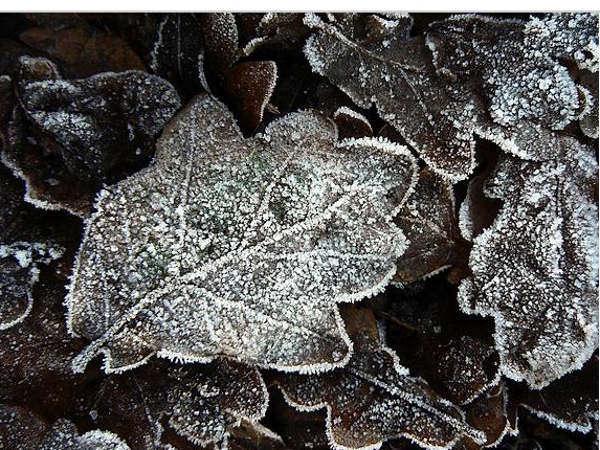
Input: What's the depth of the brown dried leaf at [375, 397] in this frame (centimetres)? Return JSON.
Output: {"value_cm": 13.7}
